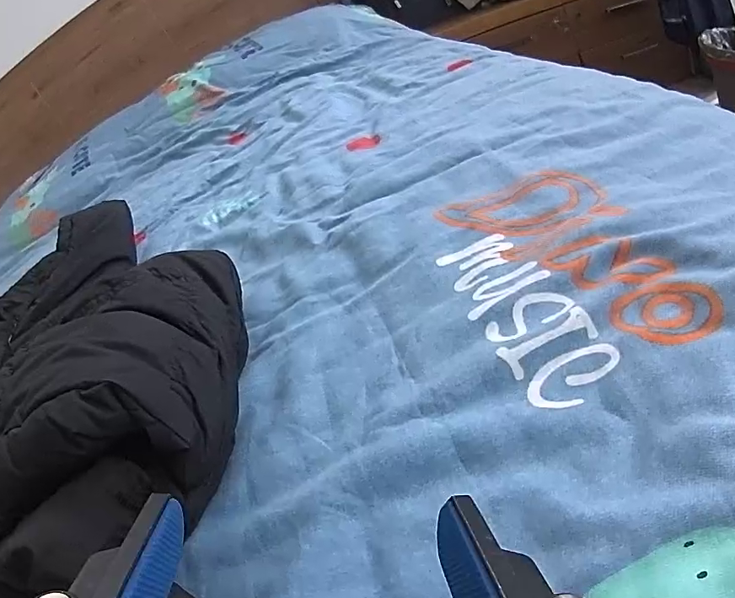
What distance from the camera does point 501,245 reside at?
0.316m

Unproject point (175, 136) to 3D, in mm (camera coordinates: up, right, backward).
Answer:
(385, -427, -1099)

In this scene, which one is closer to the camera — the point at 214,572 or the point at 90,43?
the point at 214,572

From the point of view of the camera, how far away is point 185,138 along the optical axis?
1.043 meters

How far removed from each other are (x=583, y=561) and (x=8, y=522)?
26.5 centimetres

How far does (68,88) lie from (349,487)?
5.533 ft

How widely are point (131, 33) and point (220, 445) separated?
62.41 inches

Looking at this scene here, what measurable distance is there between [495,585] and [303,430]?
7.80 inches

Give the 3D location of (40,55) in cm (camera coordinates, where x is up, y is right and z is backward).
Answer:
(83.6, -101.0, -130.7)

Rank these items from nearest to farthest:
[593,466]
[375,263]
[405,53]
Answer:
[593,466]
[375,263]
[405,53]

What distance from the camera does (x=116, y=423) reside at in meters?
0.210

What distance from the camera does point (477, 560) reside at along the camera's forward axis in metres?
0.086

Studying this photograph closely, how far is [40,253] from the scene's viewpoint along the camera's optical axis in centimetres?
102.4

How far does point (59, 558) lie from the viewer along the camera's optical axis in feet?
0.594

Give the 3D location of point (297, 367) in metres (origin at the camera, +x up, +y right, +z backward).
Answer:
(-0.041, -0.043, -0.311)

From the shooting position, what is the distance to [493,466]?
0.207 metres

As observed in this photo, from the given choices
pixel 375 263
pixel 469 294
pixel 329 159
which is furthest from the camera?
pixel 329 159

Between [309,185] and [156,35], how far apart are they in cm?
125.6

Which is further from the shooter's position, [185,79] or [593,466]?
[185,79]

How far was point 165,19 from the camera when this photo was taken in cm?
137.2

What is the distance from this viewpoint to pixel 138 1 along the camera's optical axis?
4.340 ft

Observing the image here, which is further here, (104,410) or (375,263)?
(375,263)

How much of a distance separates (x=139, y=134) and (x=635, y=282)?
127.7 cm
